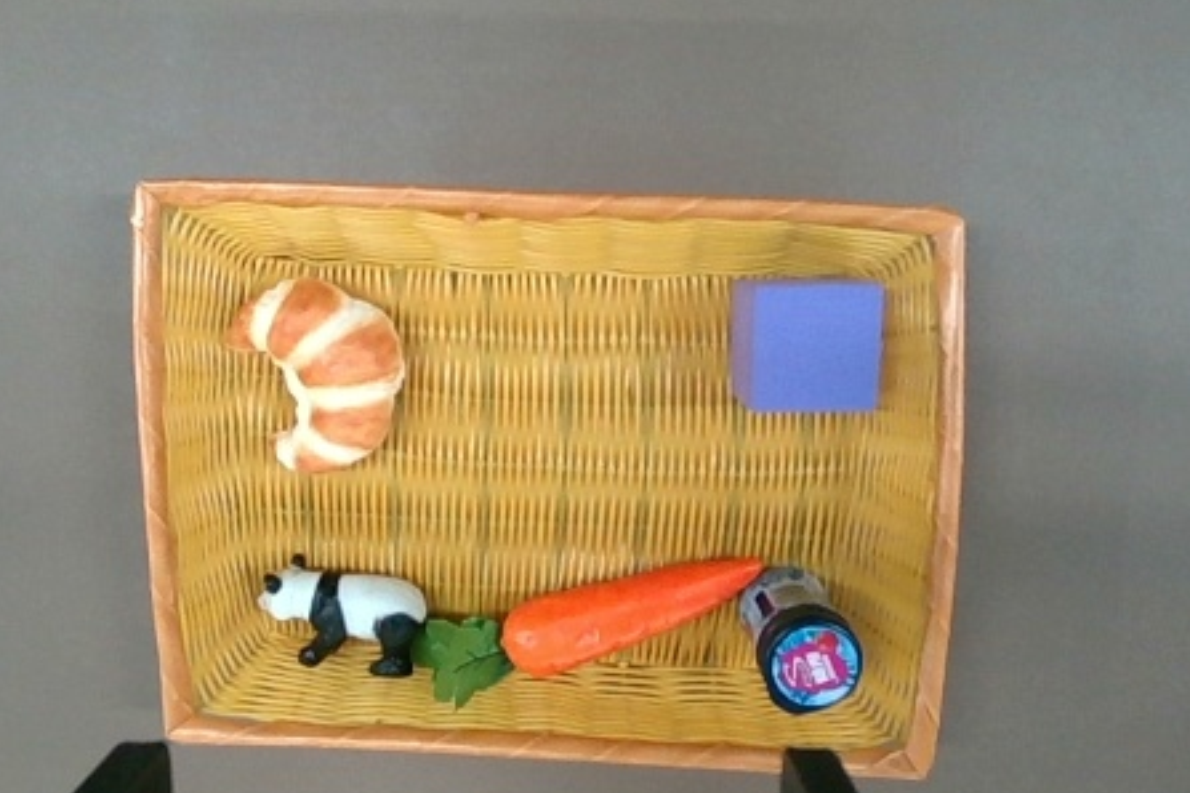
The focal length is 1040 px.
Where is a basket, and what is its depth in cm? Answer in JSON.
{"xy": [571, 445], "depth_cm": 56.3}
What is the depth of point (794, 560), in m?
0.57
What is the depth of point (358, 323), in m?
0.52
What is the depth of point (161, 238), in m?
0.50
